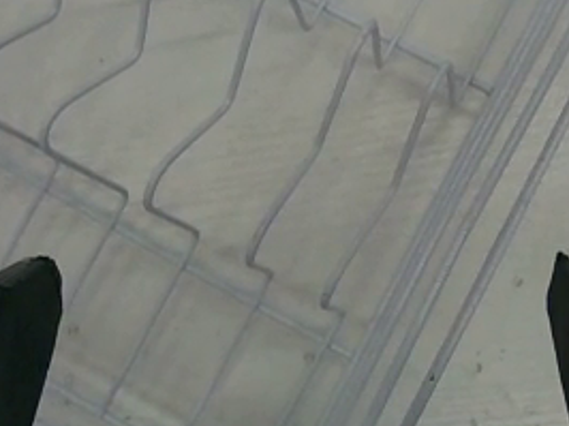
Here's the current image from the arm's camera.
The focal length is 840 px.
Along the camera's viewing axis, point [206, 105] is 33.6 centimetres out.
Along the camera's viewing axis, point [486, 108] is 32.7 centimetres out.
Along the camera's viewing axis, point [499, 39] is 32.8 centimetres out.
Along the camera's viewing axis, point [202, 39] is 33.9 centimetres out.
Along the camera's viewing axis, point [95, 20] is 34.3 centimetres out.
